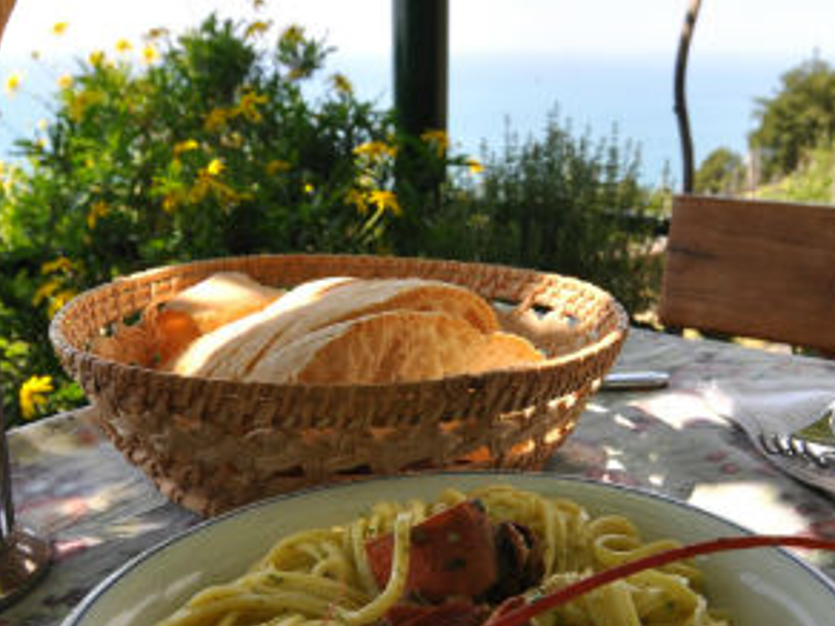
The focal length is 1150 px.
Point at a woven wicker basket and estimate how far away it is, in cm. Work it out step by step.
Pixel: (333, 421)
Edge pixels: (92, 398), (607, 370)
Apparent size = sqrt((607 - 92)**2 + (398 - 370)**2) = 516 px
True size ~ 19.9 cm
Distance = focal length * true size / apparent size = 1150 * 19.9 / 516 = 44.4 cm
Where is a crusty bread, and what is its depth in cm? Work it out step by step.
Pixel: (324, 313)
Edge pixels: (175, 361), (478, 295)
Apparent size = sqrt((478 - 175)**2 + (361 - 295)**2) = 310 px
True size ~ 13.9 cm
Distance = focal length * true size / apparent size = 1150 * 13.9 / 310 = 51.6 cm
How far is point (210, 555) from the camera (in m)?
0.398
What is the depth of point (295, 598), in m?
0.376
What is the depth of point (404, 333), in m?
0.492
